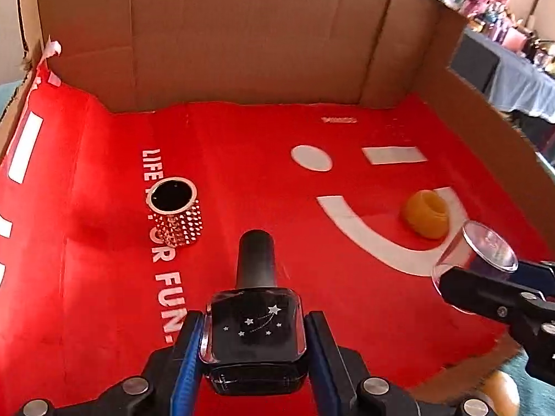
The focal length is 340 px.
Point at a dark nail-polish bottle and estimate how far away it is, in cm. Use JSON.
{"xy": [254, 340], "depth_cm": 10.3}
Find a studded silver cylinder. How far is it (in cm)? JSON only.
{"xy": [176, 220], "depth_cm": 16.5}
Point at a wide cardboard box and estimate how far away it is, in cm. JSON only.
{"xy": [234, 42], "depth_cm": 23.8}
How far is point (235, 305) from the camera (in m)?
0.114
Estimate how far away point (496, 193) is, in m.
0.237
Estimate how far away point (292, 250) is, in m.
0.193
